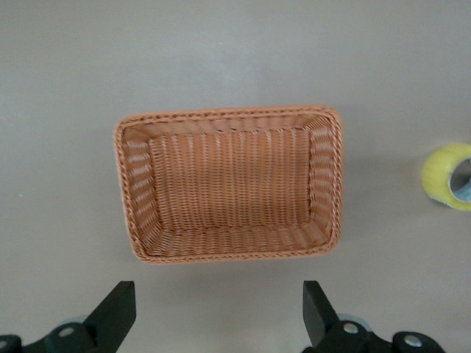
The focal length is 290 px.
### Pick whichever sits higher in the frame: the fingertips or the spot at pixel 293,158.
the spot at pixel 293,158

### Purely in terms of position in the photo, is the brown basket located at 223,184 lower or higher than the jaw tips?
higher

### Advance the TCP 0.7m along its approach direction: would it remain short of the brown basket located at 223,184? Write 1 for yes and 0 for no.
0

